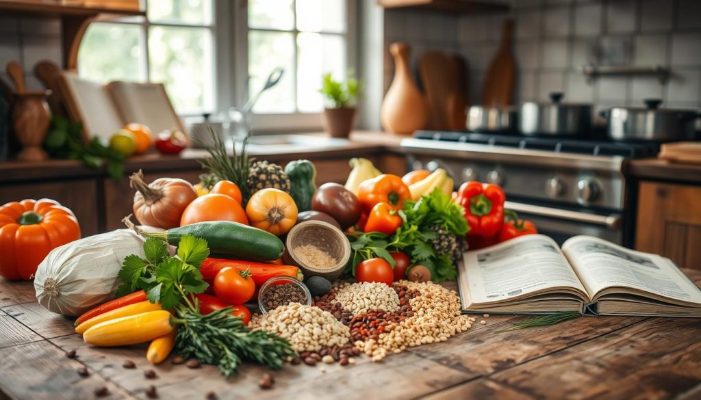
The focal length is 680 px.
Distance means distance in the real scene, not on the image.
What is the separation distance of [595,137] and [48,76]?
2.42 meters

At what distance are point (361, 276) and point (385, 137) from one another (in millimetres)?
2323

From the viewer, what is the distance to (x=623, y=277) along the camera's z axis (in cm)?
128

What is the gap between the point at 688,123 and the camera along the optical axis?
2.74m

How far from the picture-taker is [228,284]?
1.10m

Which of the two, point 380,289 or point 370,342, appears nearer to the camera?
point 370,342

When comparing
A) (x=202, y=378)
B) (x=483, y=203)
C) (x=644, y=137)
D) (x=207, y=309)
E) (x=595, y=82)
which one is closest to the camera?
(x=202, y=378)

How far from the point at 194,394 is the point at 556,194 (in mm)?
2116

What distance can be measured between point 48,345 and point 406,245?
0.69 meters

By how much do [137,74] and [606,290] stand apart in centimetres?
260

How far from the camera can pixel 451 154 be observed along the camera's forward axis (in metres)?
3.05

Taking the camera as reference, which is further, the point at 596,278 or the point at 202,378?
the point at 596,278

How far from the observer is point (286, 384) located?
0.89 metres

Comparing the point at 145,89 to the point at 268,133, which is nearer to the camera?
the point at 145,89

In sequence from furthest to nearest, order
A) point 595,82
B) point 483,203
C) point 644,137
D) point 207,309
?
point 595,82
point 644,137
point 483,203
point 207,309

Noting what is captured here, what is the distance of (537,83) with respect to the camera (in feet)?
12.1

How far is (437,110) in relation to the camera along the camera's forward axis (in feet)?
12.6

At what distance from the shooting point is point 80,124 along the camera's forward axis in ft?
8.54

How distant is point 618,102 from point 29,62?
106 inches

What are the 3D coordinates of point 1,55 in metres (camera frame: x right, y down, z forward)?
(-1.41, -0.58, 2.76)

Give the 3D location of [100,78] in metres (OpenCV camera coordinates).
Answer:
(-1.15, -0.56, 3.13)

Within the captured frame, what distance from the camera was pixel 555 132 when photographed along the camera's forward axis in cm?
302

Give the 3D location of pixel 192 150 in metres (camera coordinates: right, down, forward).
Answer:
(-0.69, -0.22, 3.01)
